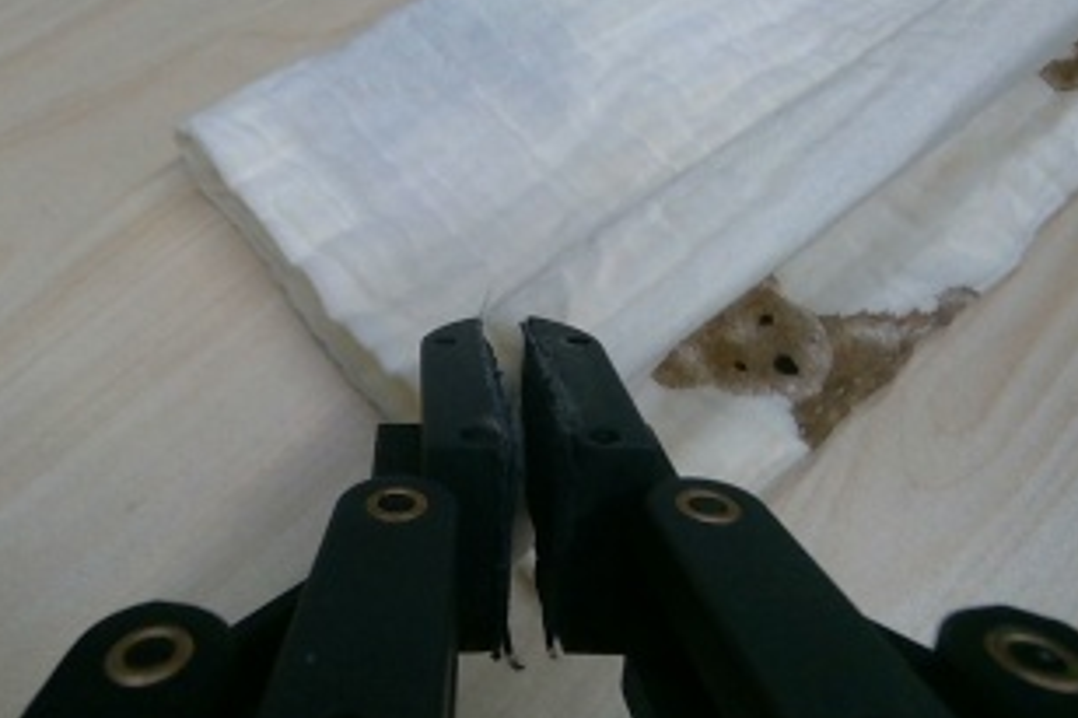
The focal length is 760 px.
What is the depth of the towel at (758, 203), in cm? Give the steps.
True size ≈ 19.2 cm
Endpoints: (218, 203), (1058, 203)
Size in pixels = 1058 - 218 = 840 px
Depth = focal length * true size / size in pixels = 760 * 19.2 / 840 = 17.4 cm
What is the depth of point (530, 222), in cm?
16.7
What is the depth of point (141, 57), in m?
0.193
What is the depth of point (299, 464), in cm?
14.5
